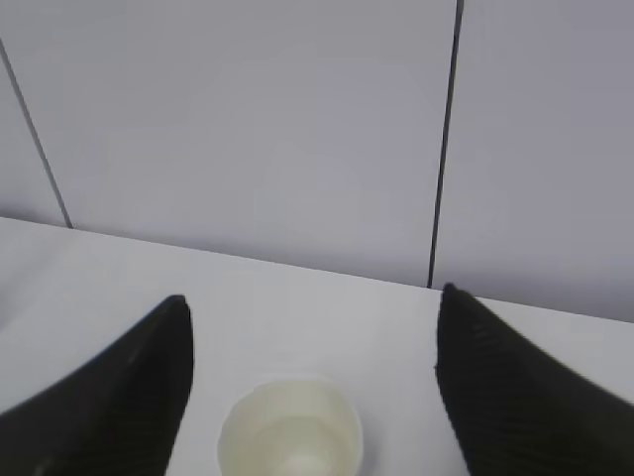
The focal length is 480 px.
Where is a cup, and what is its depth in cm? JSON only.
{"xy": [289, 431], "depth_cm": 29.9}
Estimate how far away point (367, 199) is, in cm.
43.1
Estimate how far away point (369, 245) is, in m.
0.458
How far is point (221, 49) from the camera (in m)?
0.390
